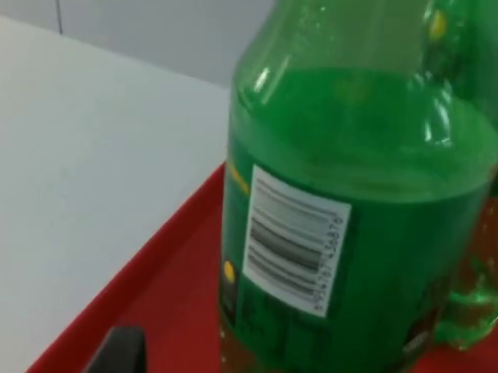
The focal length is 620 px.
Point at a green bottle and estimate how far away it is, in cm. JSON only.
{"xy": [347, 273], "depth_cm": 13.6}
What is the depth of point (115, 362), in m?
0.097
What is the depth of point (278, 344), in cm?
15.9
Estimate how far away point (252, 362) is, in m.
0.175
